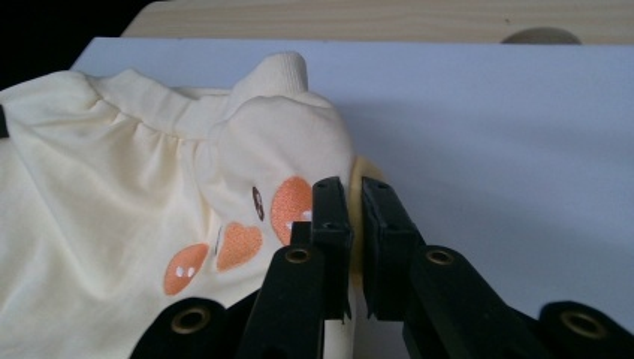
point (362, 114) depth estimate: 21.8 cm
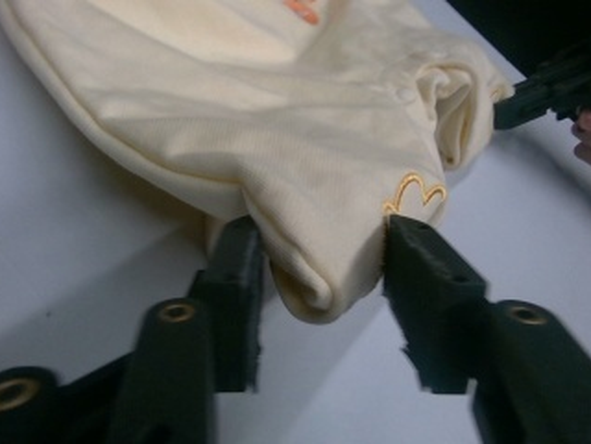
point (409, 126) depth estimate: 16.2 cm
